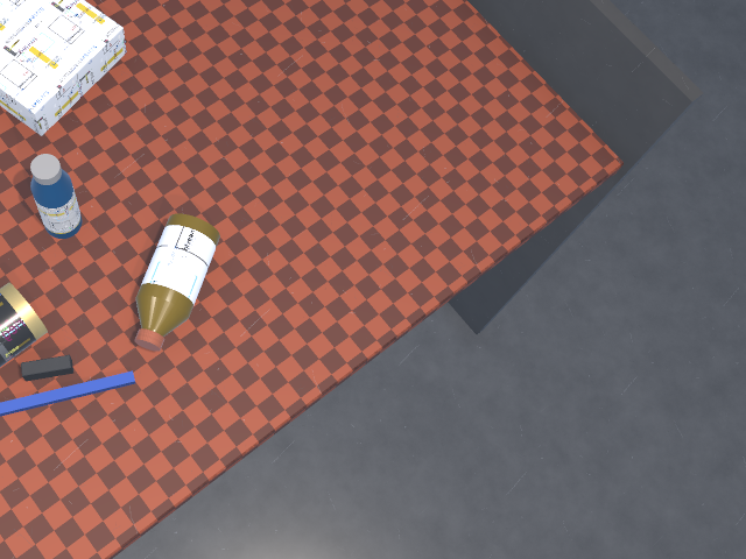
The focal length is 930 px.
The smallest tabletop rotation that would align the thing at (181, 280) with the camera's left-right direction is 74 degrees.
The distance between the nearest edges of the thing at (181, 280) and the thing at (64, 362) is 71 millimeters.
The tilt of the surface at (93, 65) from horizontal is 89 degrees.
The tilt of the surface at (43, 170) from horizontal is 0 degrees.
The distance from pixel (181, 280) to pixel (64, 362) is 154 millimeters.
